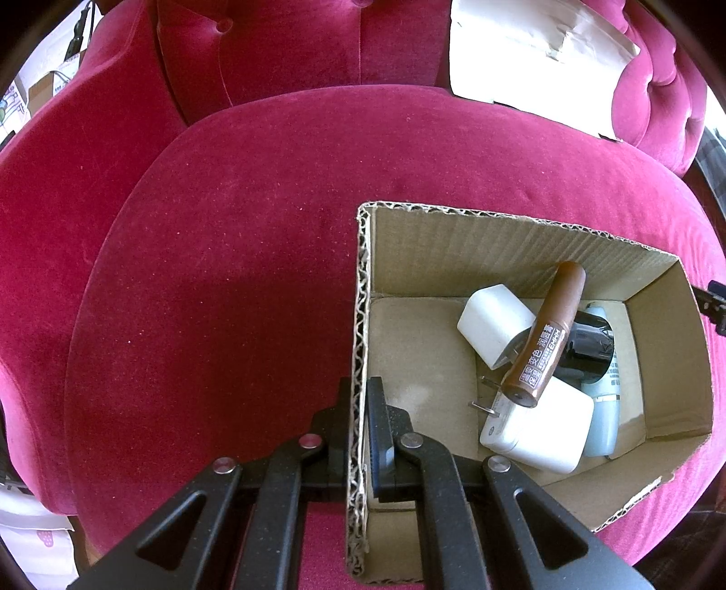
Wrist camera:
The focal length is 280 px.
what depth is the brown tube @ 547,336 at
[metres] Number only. 0.121
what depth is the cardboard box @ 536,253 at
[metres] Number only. 0.147
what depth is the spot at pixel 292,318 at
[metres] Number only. 0.191
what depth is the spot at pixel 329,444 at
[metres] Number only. 0.082
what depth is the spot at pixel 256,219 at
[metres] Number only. 0.226
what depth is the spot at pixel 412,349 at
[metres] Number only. 0.176
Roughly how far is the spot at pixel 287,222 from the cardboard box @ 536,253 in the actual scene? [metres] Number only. 0.191
